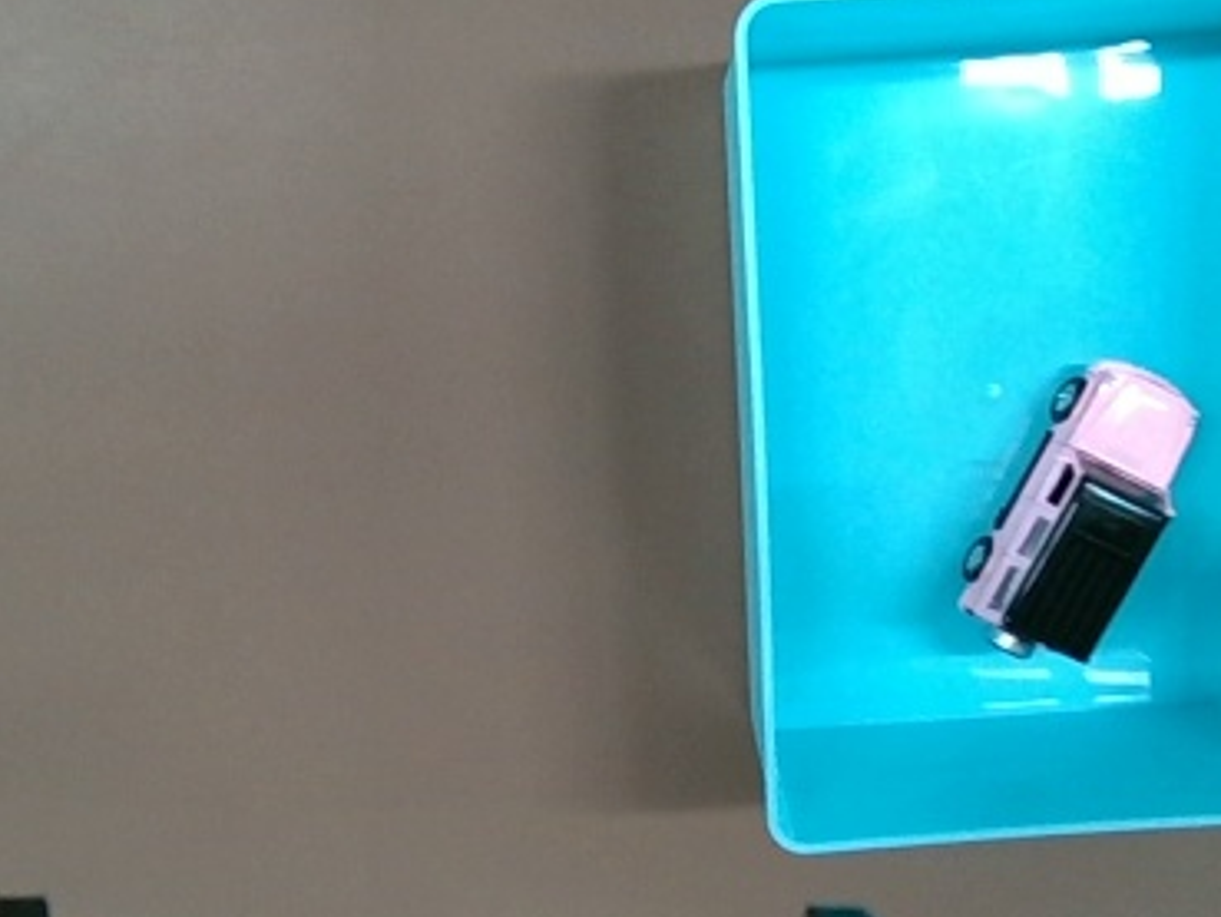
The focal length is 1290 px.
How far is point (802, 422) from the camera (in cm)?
56.5
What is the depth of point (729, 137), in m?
0.508
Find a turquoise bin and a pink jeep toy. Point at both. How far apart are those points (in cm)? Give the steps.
Turquoise bin: pixel (1014, 180), depth: about 54.6 cm
Pink jeep toy: pixel (1063, 554), depth: about 52.5 cm
Gap across the image: about 15.9 cm
Depth gap = 54.6 - 52.5 = 2.1 cm
Straight-line distance = sqrt(gap across the image^2 + depth gap^2) = sqrt(15.9^2 + 2.1^2) = 16.0 cm
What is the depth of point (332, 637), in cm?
58.6
